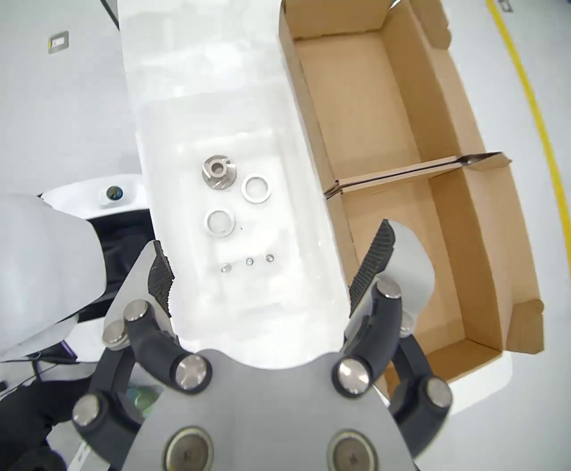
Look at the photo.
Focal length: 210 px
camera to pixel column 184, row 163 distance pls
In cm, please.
Approximately 35.4 centimeters.
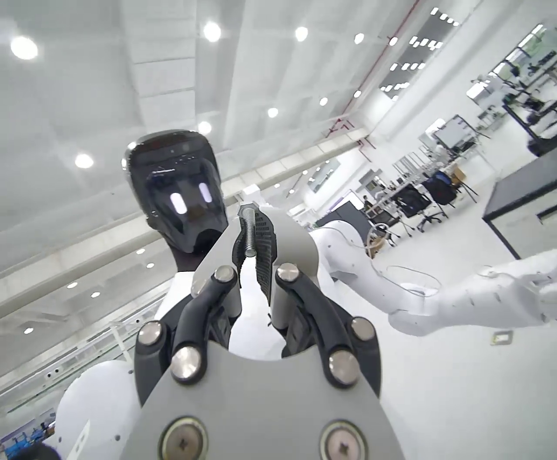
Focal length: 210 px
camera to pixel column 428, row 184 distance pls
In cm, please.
Approximately 277.7 centimeters.
